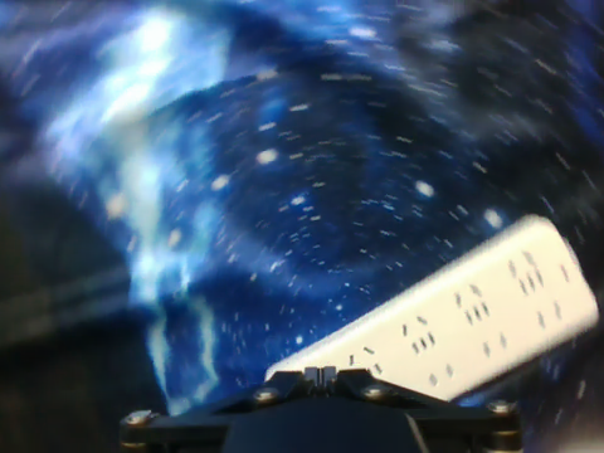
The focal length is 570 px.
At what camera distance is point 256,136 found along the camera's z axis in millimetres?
401

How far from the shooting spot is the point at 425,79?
1.283 feet

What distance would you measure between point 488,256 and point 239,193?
0.18m

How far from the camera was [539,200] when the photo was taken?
39.8 cm

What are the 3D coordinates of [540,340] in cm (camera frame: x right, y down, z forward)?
(16.3, 7.8, 38.3)

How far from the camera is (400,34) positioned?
38.9cm

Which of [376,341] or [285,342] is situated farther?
[285,342]

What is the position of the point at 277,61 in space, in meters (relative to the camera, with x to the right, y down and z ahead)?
(-0.017, -0.114, 0.394)

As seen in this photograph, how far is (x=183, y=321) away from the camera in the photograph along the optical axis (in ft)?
1.36

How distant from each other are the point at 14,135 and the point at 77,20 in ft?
0.29

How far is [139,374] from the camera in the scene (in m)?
0.42

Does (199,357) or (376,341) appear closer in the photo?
(376,341)

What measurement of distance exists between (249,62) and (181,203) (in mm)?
109

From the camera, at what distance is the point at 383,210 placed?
403mm

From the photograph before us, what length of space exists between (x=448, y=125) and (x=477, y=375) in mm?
174

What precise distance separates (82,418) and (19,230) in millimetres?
142

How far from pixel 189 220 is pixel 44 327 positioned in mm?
128

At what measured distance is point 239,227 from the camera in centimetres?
40.6

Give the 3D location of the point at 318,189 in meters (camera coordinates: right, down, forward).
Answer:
(0.012, -0.026, 0.403)

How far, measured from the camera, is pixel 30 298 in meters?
0.41
